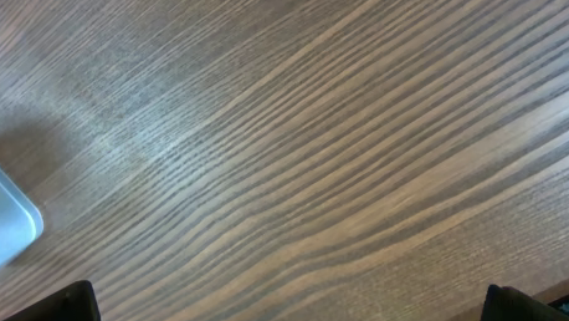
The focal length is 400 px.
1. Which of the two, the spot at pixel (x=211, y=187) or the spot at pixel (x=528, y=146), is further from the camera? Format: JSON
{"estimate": "spot at pixel (x=211, y=187)"}
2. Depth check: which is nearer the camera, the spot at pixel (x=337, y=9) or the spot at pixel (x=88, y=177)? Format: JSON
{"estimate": "spot at pixel (x=337, y=9)"}
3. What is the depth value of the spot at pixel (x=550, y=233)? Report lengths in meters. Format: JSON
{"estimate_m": 0.24}
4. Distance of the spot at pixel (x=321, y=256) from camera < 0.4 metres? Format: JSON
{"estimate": true}
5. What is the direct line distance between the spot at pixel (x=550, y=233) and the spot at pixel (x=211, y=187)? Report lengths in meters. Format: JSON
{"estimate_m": 0.22}
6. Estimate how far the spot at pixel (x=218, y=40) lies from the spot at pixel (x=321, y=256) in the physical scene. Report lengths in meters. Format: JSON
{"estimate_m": 0.16}
